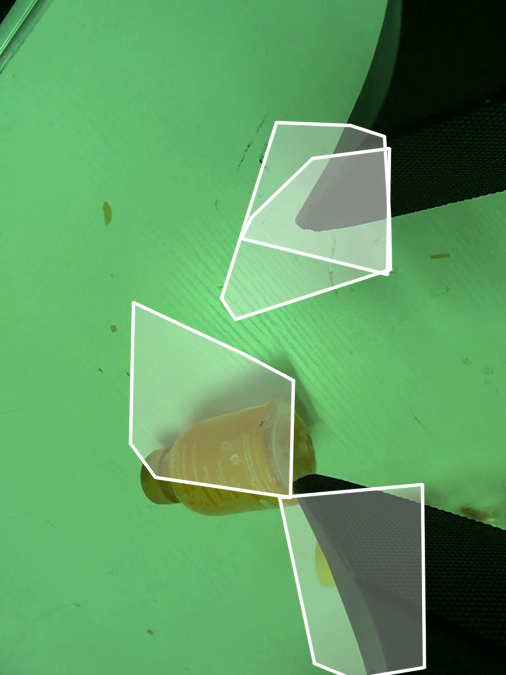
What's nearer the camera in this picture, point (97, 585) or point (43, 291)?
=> Point (43, 291)
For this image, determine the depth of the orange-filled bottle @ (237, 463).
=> 0.234 m
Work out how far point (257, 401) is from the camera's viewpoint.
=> 0.295 m
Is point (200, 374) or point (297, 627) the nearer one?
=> Point (200, 374)
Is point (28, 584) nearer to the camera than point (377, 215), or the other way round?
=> Point (377, 215)
